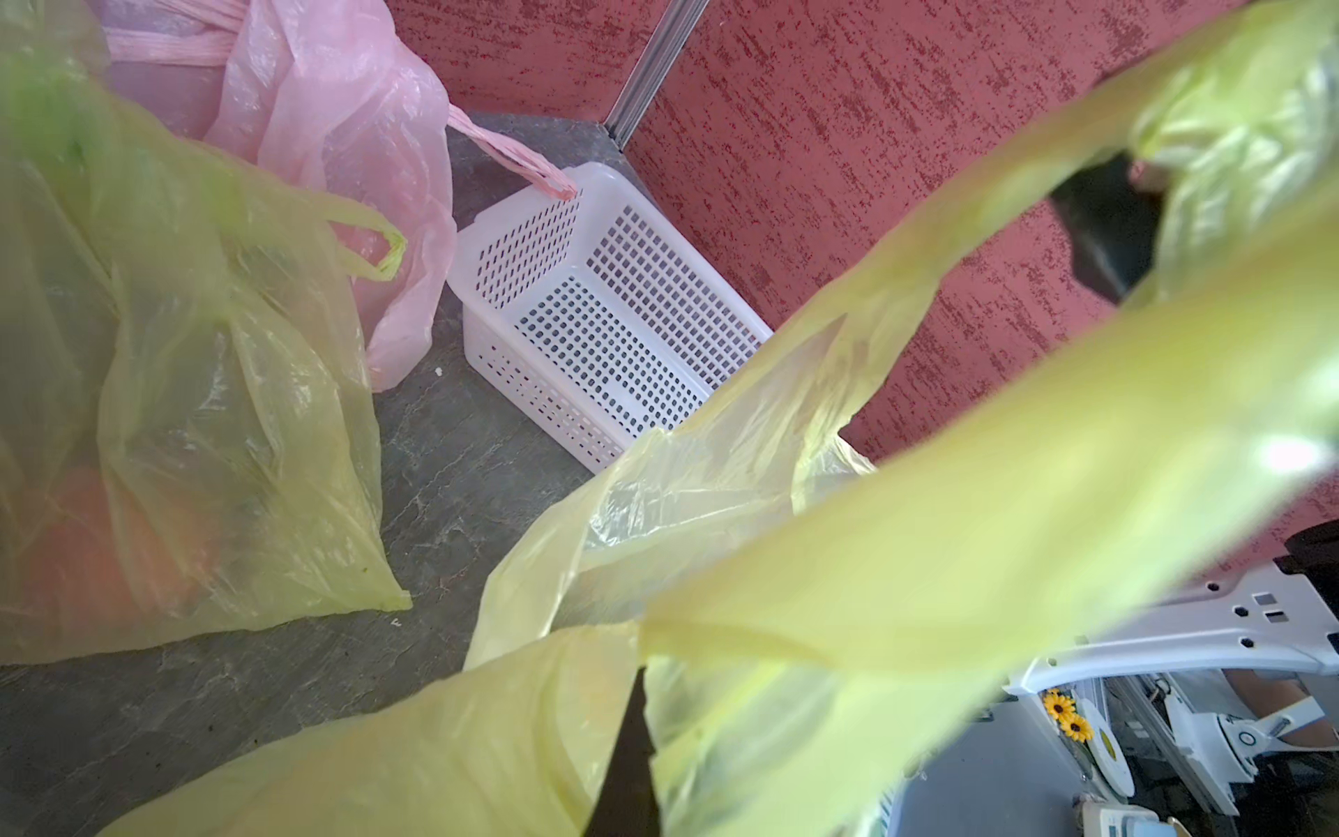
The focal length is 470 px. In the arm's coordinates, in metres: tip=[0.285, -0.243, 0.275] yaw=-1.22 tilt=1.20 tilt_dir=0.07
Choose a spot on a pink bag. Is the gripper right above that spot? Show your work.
Pink bag: at (295, 82)
Spot straight below the gripper: (398, 751)
Gap right in the picture ≈ -0.157 m
Gap up in the picture ≈ 0.249 m
Picture right, in the arm's axes = (cos(yaw), sin(yaw)) = (cos(-1.22), sin(-1.22)) = (0.344, -0.939)
Picture up, in the arm's axes = (-sin(yaw), cos(yaw)) = (0.939, 0.344)
Move = gap right × picture right + gap up × picture up = -0.157 × (0.344, -0.939) + 0.249 × (0.939, 0.344) = (0.180, 0.233) m
Target = tip + move = (0.285, -0.243) + (0.180, 0.233) = (0.465, -0.010) m
Distance to move = √(0.180² + 0.233²) = 0.294 m
Lined up (within 0.02 m)? 0.294 ≥ 0.02, so no
